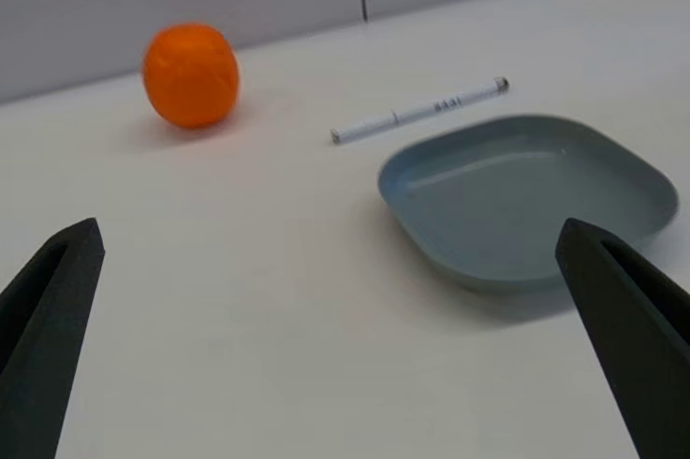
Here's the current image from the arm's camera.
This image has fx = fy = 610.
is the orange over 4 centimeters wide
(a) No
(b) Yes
b
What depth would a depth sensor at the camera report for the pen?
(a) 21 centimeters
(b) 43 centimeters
b
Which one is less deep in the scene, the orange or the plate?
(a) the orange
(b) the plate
b
